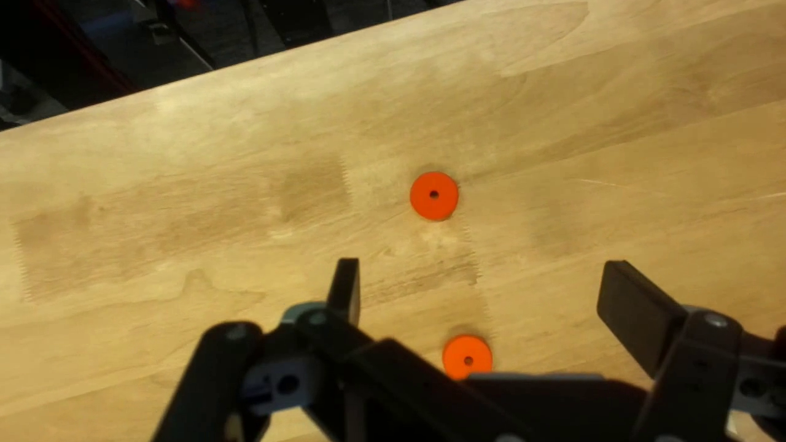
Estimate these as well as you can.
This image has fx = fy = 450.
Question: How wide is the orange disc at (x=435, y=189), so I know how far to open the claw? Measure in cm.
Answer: 3.7 cm wide.

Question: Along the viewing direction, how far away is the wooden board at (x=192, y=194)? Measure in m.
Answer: The camera is 0.364 m from the wooden board at (x=192, y=194).

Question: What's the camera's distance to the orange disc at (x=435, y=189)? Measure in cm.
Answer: That's 34.8 cm.

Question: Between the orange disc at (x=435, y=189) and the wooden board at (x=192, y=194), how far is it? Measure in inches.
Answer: Around 7.7 in.

